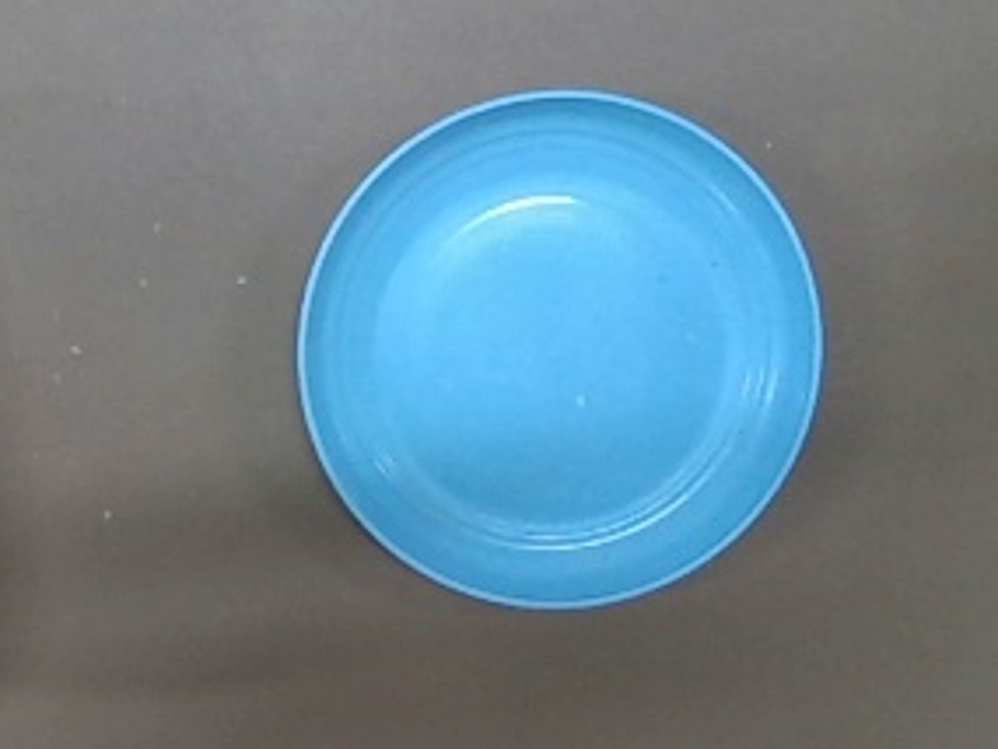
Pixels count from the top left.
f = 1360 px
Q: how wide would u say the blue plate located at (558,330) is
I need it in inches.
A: 7.8
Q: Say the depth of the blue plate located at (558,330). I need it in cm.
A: 53.4
